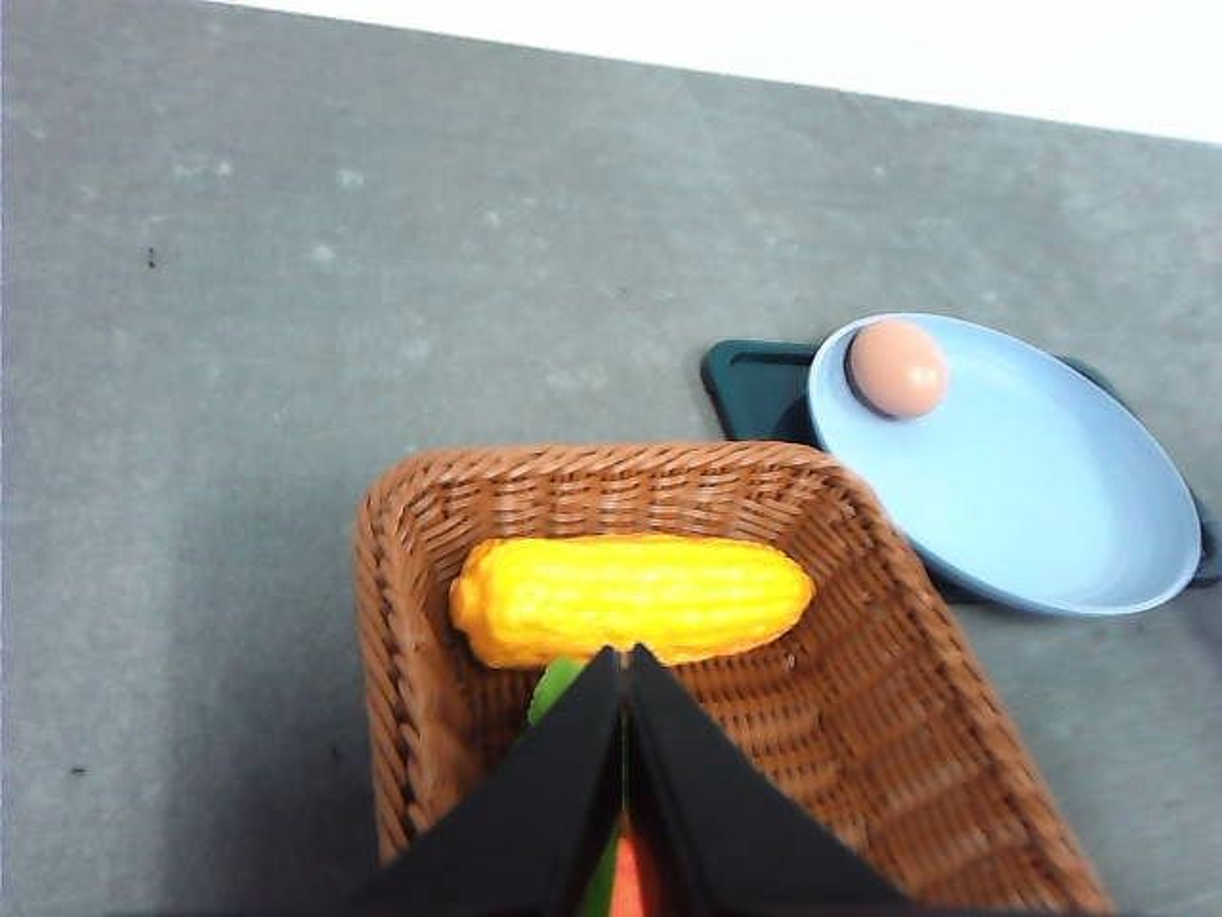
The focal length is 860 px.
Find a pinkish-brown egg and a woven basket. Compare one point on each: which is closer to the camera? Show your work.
Pinkish-brown egg: pixel (898, 362), depth ≈ 45.8 cm
Woven basket: pixel (871, 715), depth ≈ 31.5 cm
Compare the depths: 31.5 < 45.8
Closer to the camera: woven basket
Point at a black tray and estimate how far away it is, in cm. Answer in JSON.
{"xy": [753, 377], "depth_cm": 47.9}
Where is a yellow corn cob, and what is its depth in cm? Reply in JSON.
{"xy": [531, 600], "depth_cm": 27.7}
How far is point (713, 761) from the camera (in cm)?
9.1
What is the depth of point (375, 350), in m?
0.42
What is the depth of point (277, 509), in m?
0.34
